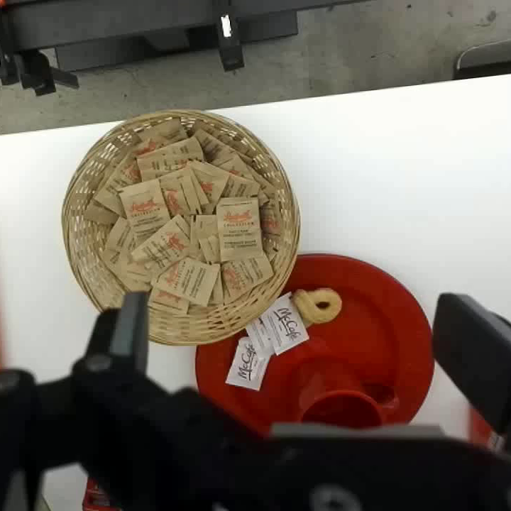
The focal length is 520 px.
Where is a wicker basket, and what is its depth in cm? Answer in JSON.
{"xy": [79, 212], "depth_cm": 52.6}
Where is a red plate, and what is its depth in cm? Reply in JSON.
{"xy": [395, 320], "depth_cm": 59.1}
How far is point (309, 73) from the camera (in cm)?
153.1
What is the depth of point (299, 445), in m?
0.092
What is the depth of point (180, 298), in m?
0.562
